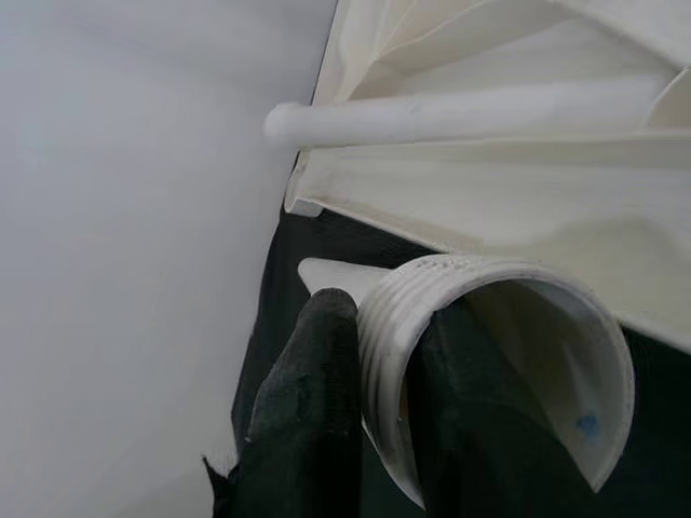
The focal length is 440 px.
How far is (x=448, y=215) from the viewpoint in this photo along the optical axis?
236 mm

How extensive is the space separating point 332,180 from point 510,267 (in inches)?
13.50

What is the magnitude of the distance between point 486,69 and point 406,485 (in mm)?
206

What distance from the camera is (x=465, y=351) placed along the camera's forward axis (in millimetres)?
62

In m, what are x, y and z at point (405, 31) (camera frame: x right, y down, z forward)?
(0.038, -0.149, 0.286)

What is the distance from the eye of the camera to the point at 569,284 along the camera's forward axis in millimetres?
77

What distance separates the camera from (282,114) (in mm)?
427

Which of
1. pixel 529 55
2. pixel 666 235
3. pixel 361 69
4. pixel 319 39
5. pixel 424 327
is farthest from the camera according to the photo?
pixel 319 39

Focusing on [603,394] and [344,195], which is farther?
[344,195]

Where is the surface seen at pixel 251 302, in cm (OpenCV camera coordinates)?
(-15.6, 7.1, 71.0)

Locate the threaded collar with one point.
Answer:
(428, 312)

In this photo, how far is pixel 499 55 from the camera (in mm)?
210

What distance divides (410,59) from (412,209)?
98 mm

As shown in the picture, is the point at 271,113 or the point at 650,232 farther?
the point at 271,113

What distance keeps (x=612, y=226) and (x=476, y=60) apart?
0.12 m

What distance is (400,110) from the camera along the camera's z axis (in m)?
0.24

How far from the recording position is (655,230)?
128 millimetres

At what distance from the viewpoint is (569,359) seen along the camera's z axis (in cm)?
9.2
